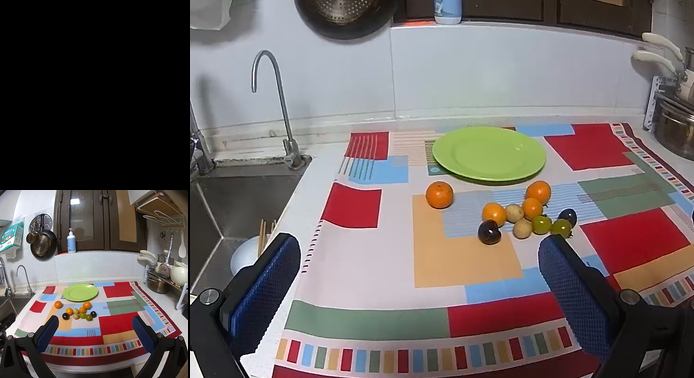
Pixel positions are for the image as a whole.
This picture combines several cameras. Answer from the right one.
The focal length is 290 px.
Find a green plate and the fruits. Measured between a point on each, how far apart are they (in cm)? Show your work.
Green plate: at (489, 159), depth ≈ 52.5 cm
Fruits: at (517, 218), depth ≈ 36.1 cm
Gap across the image ≈ 7.5 cm
Depth gap = 52.5 − 36.1 = 16.4 cm
Distance = √(gap across the image² + depth gap²) = √(7.5² + 16.4²) = 18.0 cm
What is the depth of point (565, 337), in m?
0.214
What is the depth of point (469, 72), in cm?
59.0
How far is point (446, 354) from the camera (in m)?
0.216
